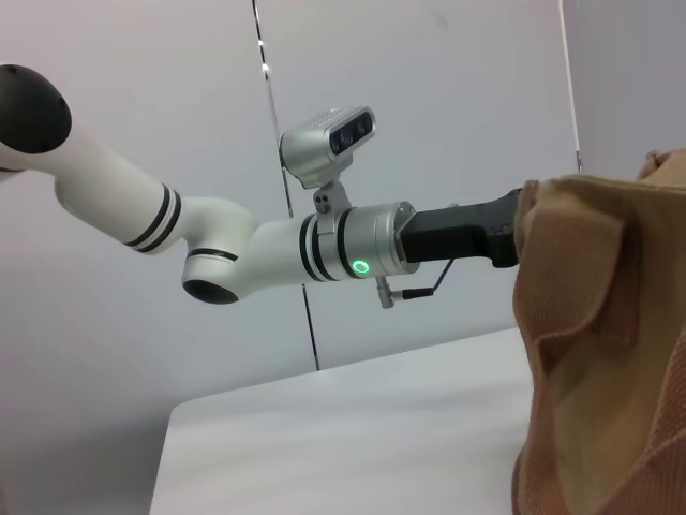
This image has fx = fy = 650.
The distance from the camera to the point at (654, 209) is 9 in.
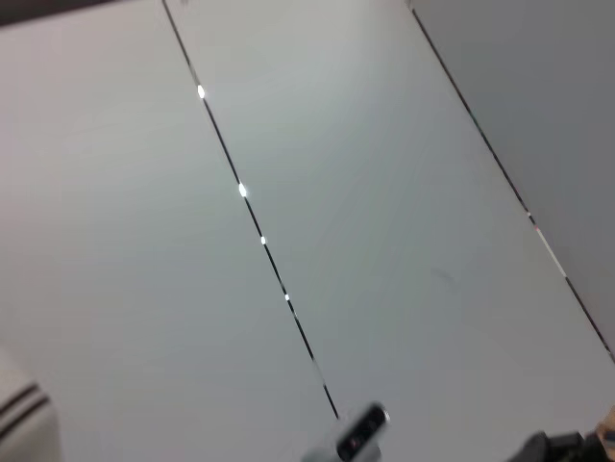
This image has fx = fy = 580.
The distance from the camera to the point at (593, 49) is 28 in.
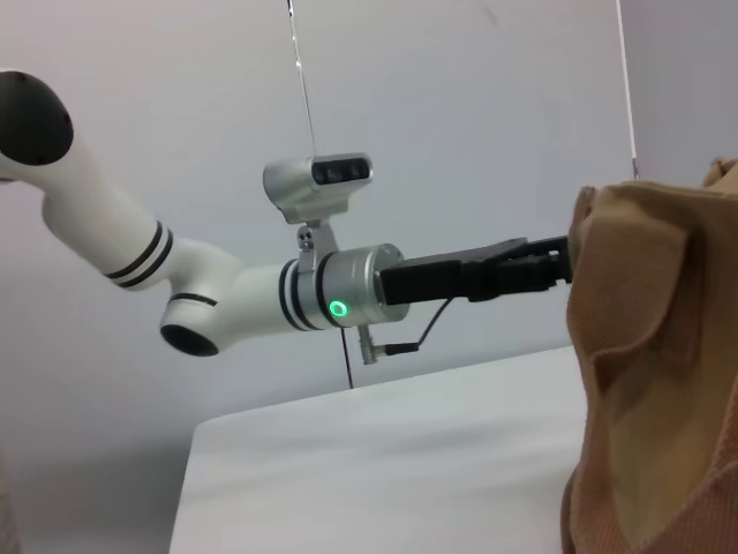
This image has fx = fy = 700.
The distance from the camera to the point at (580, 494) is 10 in.
